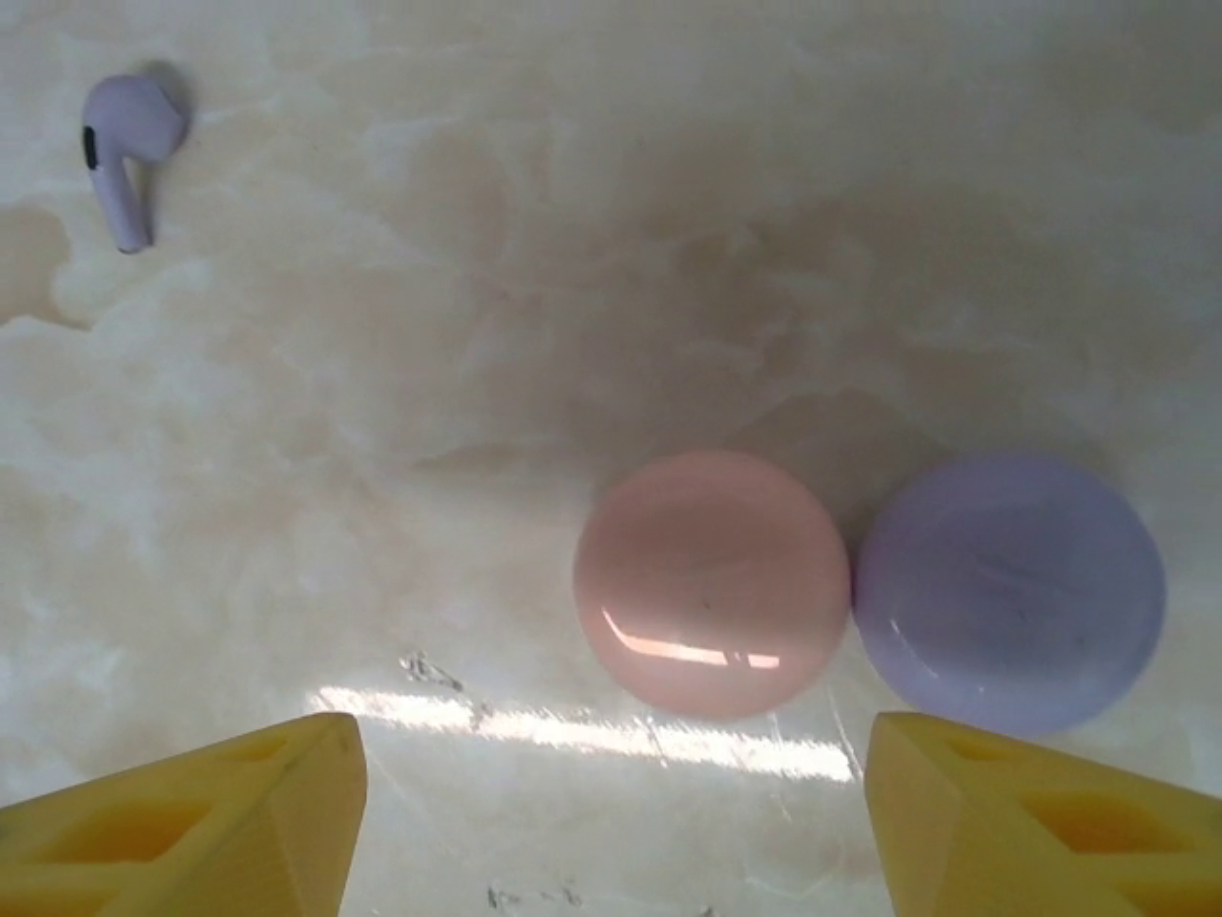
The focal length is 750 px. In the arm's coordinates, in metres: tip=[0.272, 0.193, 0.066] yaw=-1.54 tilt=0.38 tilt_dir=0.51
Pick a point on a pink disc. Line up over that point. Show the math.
Pink disc: at (713, 583)
Going straight down, the gripper lands at: (654, 646)
Error right in the picture ≈ 0.009 m
Error up in the picture ≈ 0.012 m
Picture right, in the arm's axes = (cos(yaw), sin(yaw)) = (cos(-1.54), sin(-1.54)) = (0.031, -1.000)
Picture up, in the arm's axes = (-sin(yaw), cos(yaw)) = (1.000, 0.031)
Move = error right · picture right + error up · picture up = 0.009 · (0.031, -1.000) + 0.012 · (1.000, 0.031) = (0.012, -0.009) m
Goal = tip + move = (0.272, 0.193) + (0.012, -0.009) = (0.284, 0.184) m
Distance to move = √(0.012² + (-0.009)²) = 0.015 m
Lined up already (within 0.02 m)? 0.015 < 0.02, so yes
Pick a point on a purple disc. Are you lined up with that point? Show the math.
Purple disc: at (1009, 593)
Going straight down, the gripper lands at: (654, 646)
Error right in the picture ≈ 0.057 m
Error up in the picture ≈ 0.012 m
Picture right, in the arm's axes = (cos(yaw), sin(yaw)) = (cos(-1.54), sin(-1.54)) = (0.031, -1.000)
Picture up, in the arm's axes = (-sin(yaw), cos(yaw)) = (1.000, 0.031)
Move = error right · picture right + error up · picture up = 0.057 · (0.031, -1.000) + 0.012 · (1.000, 0.031) = (0.014, -0.057) m
Goal = tip + move = (0.272, 0.193) + (0.014, -0.057) = (0.286, 0.136) m
Distance to move = √(0.014² + (-0.057)²) = 0.059 m
Lined up (within 0.02 m)? 0.059 ≥ 0.02, so no
